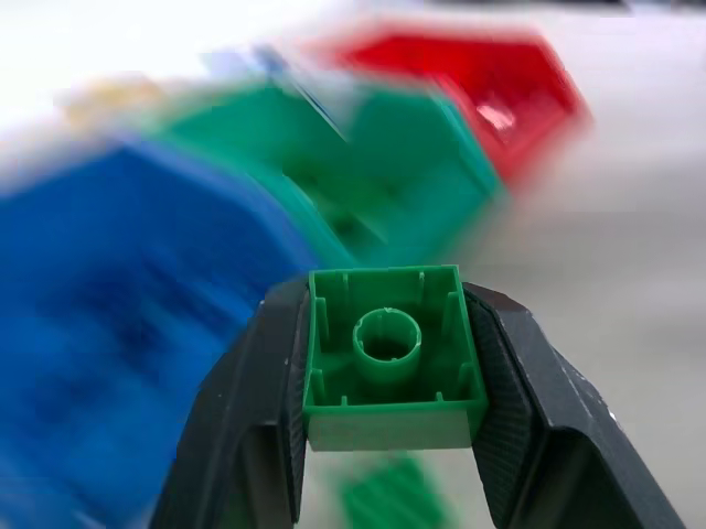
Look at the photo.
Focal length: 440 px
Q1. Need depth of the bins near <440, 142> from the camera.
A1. Approximately 0.245 m.

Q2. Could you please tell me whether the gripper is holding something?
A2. Yes, it is.

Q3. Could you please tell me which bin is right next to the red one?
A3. The green bin

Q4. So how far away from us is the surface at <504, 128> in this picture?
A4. Approximately 0.304 m.

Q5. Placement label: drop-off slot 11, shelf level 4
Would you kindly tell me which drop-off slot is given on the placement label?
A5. The label gives drop-off slot 11.

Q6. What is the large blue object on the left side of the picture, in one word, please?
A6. Bin

